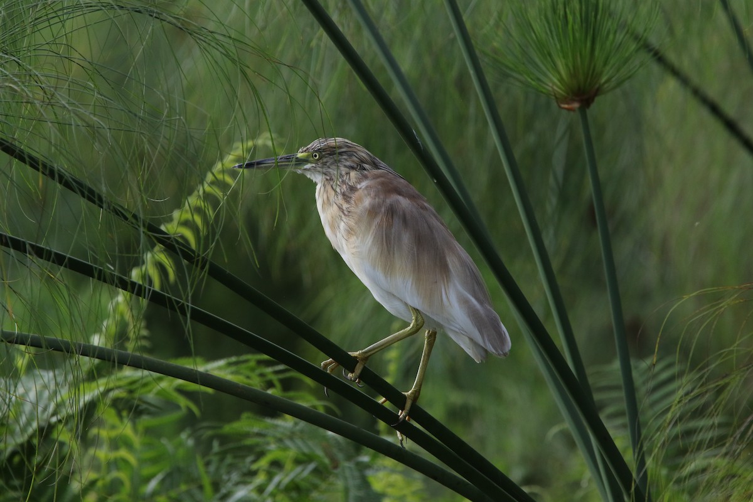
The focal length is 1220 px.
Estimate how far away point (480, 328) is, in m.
1.054
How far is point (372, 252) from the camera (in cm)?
110.8
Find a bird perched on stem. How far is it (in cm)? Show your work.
Pixel: (396, 253)
Endpoints: (312, 142), (479, 361)
Size in pixels = √((479 − 312)² + (361 − 142)²) = 275 px
Actual size ≈ 25.0 cm
Distance from the camera = focal length × actual size / size in pixels = 1220 × 25.0 / 275 = 110.9 cm
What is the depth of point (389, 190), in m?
1.129
